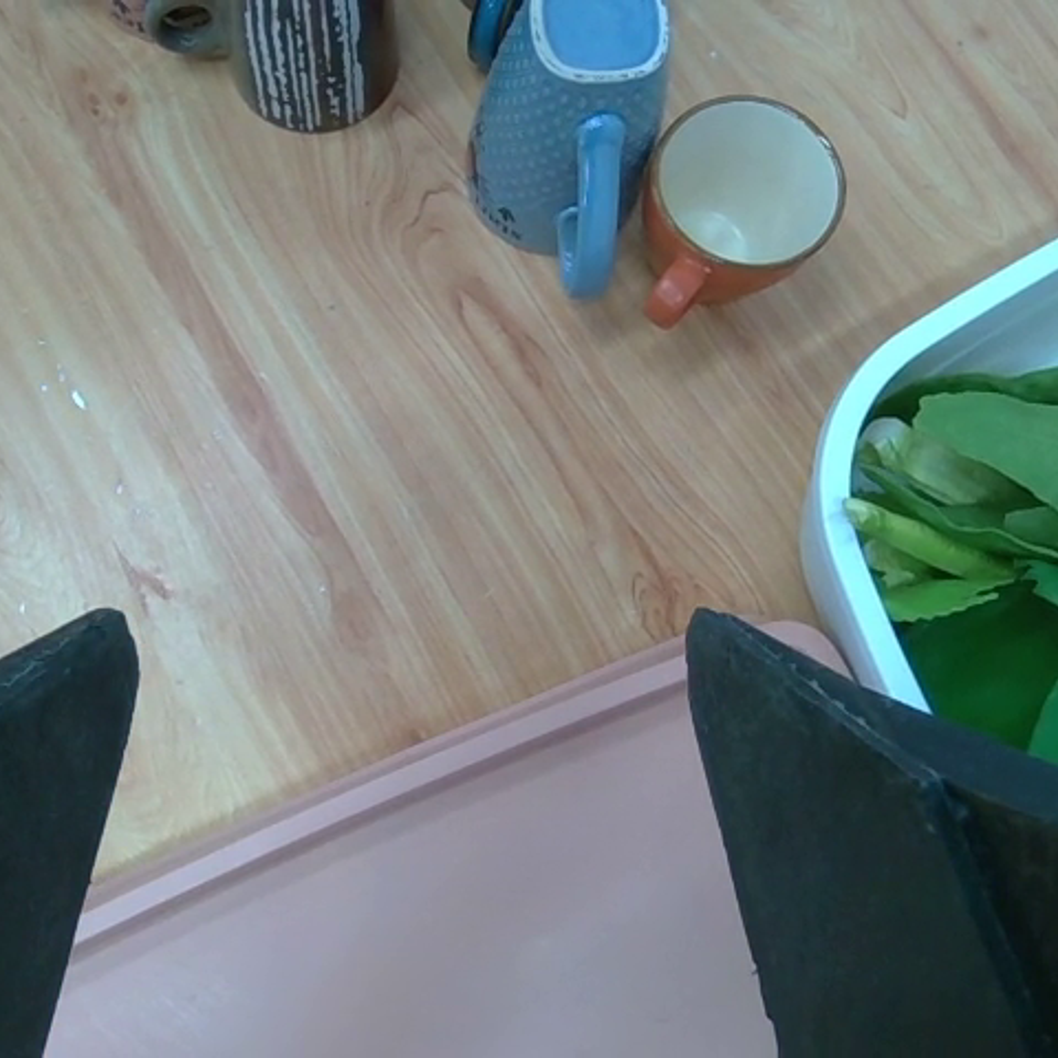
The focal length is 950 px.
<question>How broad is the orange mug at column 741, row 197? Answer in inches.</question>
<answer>3 in</answer>
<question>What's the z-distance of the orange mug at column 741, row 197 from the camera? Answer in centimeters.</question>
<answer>32 cm</answer>
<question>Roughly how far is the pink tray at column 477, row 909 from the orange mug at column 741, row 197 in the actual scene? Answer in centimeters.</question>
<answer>25 cm</answer>
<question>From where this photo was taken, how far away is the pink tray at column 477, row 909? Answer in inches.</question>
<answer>12 in</answer>
